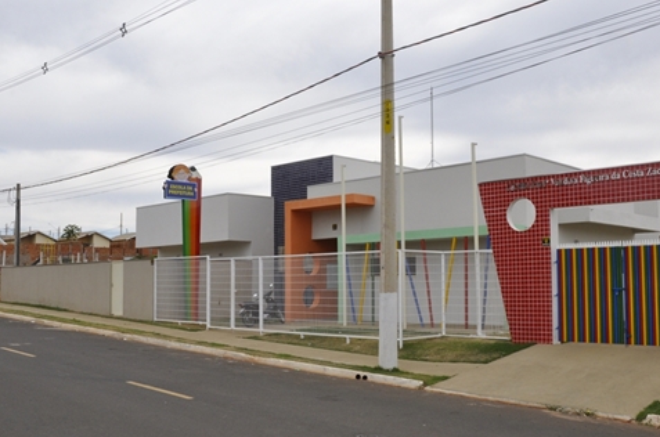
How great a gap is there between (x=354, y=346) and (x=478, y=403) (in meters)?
6.27

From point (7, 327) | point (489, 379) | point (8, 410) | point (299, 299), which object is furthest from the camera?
point (7, 327)

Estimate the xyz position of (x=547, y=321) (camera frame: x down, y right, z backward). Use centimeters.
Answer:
(214, 450, -1439)

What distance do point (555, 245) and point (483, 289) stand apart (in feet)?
11.8

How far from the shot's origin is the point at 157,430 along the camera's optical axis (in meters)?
8.51

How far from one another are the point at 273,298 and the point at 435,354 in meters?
6.20

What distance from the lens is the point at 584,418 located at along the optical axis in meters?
9.45

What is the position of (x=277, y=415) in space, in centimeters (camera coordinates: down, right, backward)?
(265, -70, -945)

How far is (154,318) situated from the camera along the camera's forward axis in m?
25.1

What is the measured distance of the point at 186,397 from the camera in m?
10.8

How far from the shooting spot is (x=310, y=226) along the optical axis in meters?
26.9

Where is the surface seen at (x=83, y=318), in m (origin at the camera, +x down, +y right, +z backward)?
(3.70, -9.05, -26.25)

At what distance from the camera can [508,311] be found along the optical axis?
15.0 metres

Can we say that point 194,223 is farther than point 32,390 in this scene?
Yes

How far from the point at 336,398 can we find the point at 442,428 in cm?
246

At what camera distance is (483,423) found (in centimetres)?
903

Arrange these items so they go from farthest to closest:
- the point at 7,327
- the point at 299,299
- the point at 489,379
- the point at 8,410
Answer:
1. the point at 7,327
2. the point at 299,299
3. the point at 489,379
4. the point at 8,410

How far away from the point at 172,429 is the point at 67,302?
24.3 m

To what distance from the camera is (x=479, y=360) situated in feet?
44.9

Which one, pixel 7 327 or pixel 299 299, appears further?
pixel 7 327

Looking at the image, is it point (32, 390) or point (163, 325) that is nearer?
point (32, 390)

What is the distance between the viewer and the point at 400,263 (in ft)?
50.8

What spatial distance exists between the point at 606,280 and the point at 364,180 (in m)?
11.9
